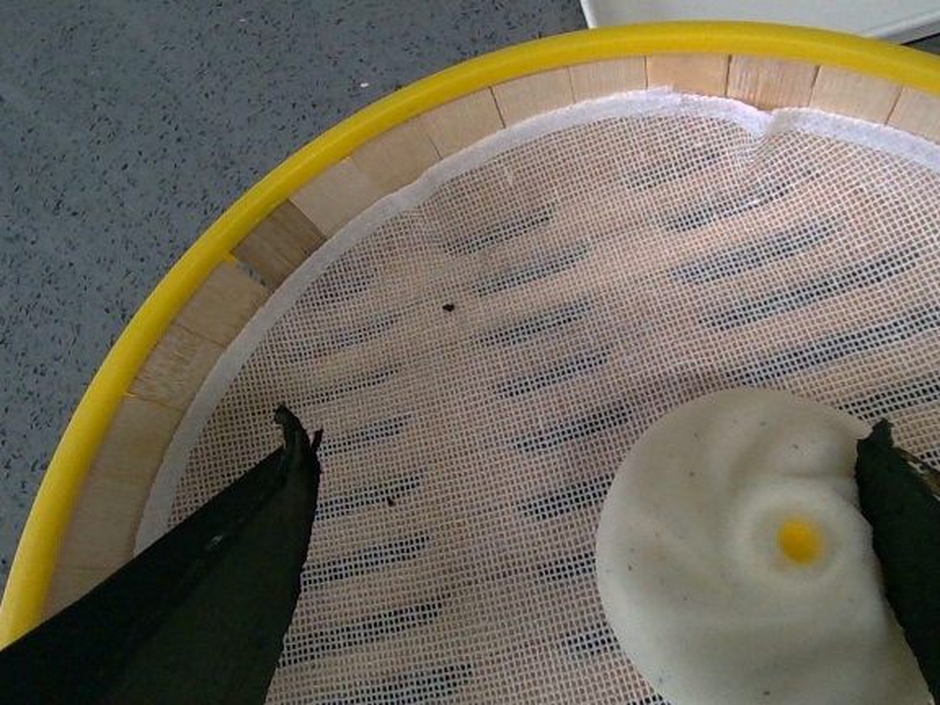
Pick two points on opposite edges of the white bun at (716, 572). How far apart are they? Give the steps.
Actual span ≈ 4.1 cm
Opposite edges: (600, 600), (870, 536)
Span in the image = √((870 − 600)² + (600 − 536)²) = 277 px
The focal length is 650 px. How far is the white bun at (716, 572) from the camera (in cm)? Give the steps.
Distance from the camera = focal length × actual span ÷ span in the image = 650 × 4.1 ÷ 277 = 9.6 cm
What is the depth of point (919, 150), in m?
0.127
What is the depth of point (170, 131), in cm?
25.7
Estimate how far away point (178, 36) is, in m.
0.281
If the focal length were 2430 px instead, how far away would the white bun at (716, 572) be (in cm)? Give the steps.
Distance from the camera = focal length × actual span ÷ span in the image = 2430 × 4.1 ÷ 277 = 36.0 cm
